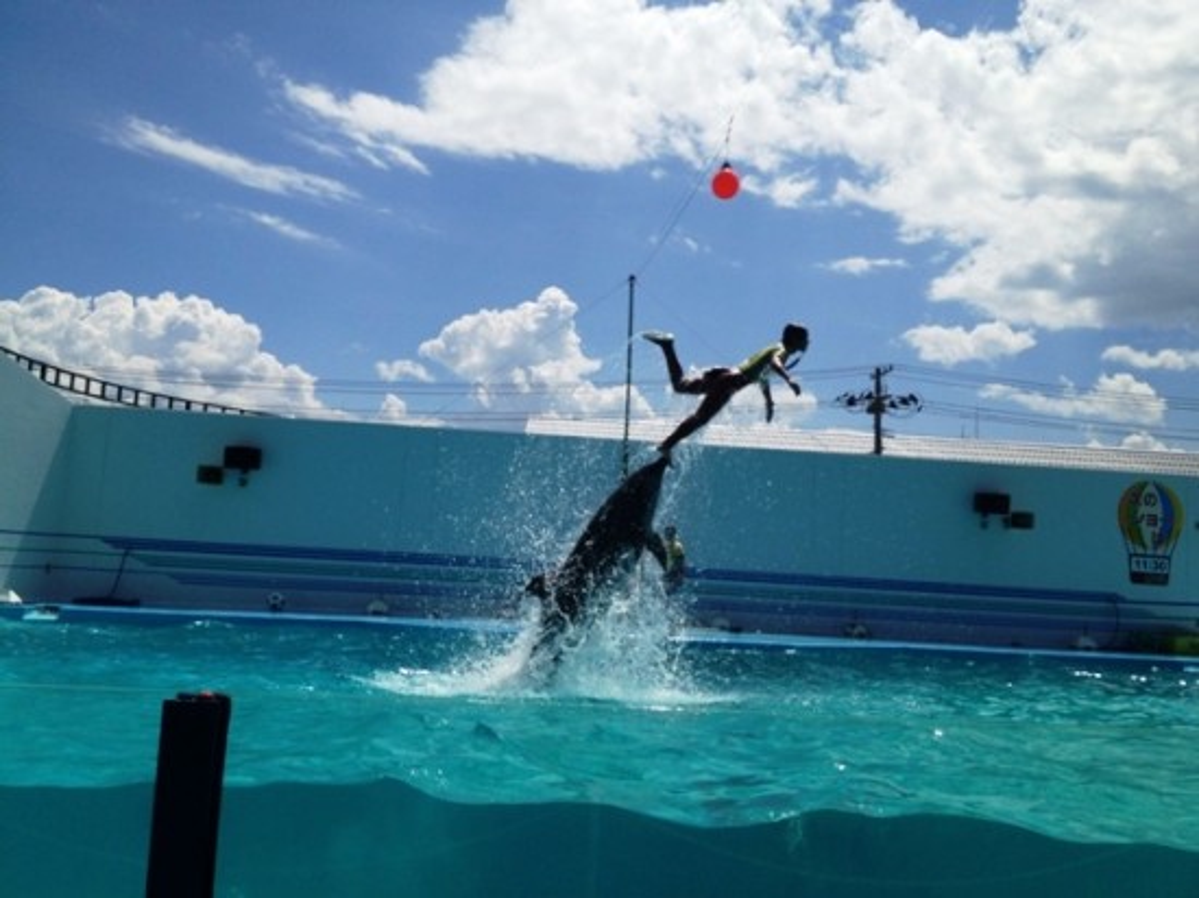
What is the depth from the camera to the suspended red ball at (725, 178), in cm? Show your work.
Edge pixels: (726, 162), (726, 200)
True span across the view ≈ 29.6 cm
Span in the image = 200 − 162 = 38 px
Focal length ≈ 1080 px
Depth = focal length × true span / span in the image = 1080 × 29.6 / 38 = 841.3 cm
